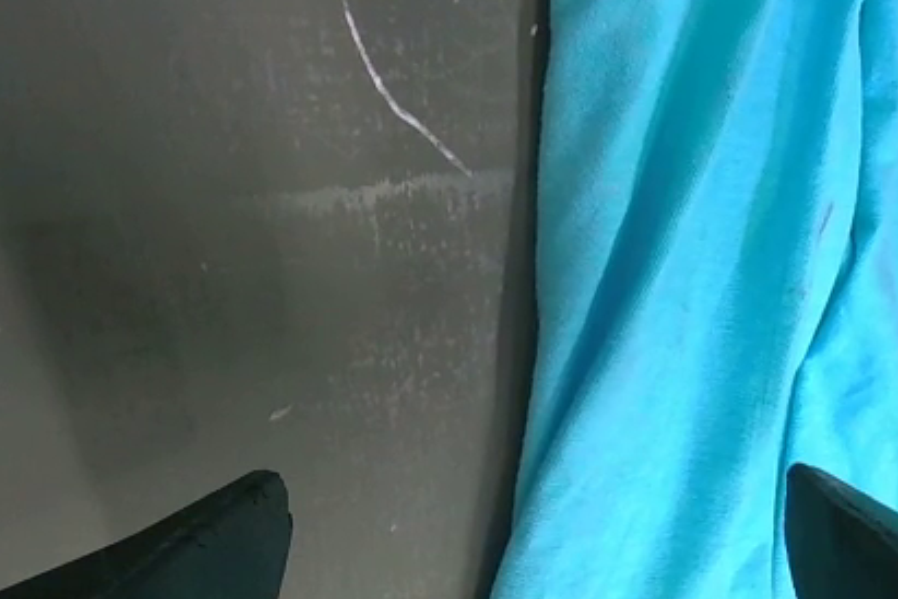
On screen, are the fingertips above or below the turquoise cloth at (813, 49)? Below.
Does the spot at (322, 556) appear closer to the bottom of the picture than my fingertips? Yes.
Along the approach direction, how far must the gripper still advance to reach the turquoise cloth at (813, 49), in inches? ~3.8 in.
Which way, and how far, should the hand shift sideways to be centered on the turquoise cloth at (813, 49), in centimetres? Right by 6.2 cm.
